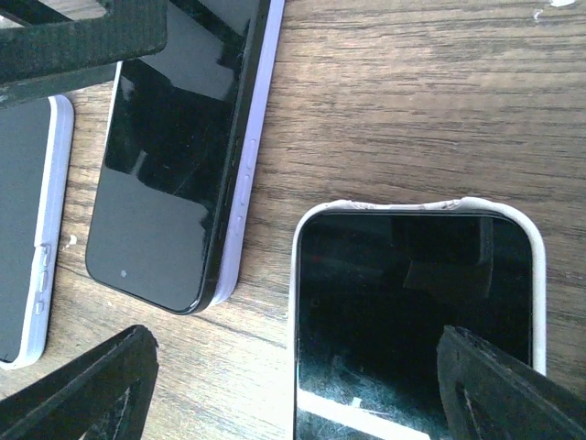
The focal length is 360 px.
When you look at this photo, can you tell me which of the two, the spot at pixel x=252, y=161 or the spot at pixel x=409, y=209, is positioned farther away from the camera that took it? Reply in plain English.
It would be the spot at pixel x=252, y=161.
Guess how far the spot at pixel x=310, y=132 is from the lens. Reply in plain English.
I'd say 13.8 centimetres.
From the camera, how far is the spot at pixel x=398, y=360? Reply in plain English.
11.1 centimetres, roughly.
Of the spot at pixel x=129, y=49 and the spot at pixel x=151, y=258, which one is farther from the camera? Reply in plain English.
Farther: the spot at pixel x=151, y=258
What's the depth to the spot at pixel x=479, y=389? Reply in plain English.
It's 7.4 centimetres away.
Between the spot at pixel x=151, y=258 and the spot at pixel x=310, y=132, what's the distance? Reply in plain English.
Close to 8.5 centimetres.
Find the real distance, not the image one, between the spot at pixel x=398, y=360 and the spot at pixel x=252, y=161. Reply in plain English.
roughly 8.7 centimetres
